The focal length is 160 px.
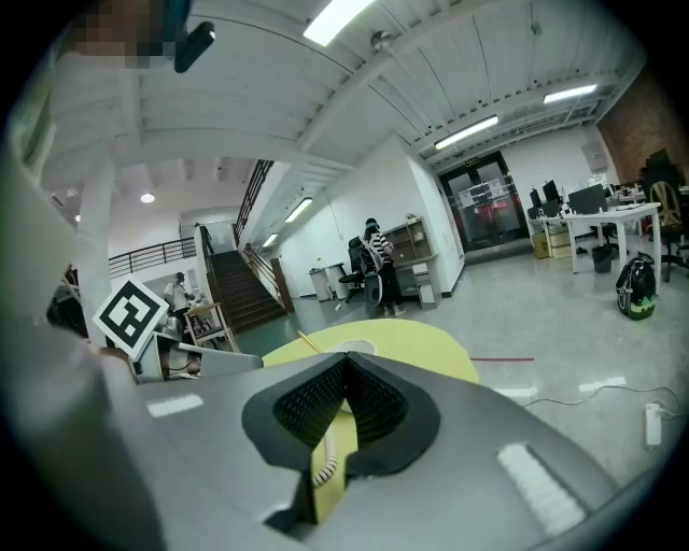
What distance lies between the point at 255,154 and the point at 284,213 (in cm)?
242.3

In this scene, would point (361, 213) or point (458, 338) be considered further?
point (361, 213)

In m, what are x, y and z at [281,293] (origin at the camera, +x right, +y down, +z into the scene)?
(-1.308, 0.414, 3.106)

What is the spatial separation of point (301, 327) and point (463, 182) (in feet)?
14.997

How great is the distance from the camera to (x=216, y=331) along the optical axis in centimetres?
139.9

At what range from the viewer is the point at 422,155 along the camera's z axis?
277.0 cm

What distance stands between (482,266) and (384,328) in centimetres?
362.3

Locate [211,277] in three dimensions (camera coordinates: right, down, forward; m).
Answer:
(-2.425, 0.080, 2.419)

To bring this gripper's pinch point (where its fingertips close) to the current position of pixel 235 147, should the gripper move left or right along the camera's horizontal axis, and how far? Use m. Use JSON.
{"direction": "left", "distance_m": 1.238}

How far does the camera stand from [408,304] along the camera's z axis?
2469 mm

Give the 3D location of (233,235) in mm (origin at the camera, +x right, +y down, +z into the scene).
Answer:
(-3631, -1200, 4500)

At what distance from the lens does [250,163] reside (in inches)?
141.09

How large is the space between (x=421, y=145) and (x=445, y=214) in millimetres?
1365

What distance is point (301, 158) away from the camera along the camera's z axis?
1.943 meters

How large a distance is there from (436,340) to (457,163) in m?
4.192

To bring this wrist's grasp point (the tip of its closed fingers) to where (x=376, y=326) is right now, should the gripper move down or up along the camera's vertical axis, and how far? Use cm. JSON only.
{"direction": "down", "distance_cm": 11.4}

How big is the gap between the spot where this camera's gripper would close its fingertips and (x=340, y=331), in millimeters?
449

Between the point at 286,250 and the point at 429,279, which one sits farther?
the point at 286,250

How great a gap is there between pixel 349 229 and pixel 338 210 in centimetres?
50.2

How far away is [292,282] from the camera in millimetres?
5223

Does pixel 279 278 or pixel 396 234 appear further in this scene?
pixel 279 278

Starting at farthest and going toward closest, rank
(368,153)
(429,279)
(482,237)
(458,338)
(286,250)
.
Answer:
(286,250)
(482,237)
(368,153)
(429,279)
(458,338)

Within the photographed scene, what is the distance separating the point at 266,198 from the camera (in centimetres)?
273.2

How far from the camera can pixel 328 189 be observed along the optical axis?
3282 mm

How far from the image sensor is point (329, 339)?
50.1cm

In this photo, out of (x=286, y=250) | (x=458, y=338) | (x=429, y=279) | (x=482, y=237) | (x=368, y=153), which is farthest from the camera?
(x=286, y=250)

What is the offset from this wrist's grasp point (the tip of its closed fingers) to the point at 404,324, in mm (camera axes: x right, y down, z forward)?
(171, 95, 332)
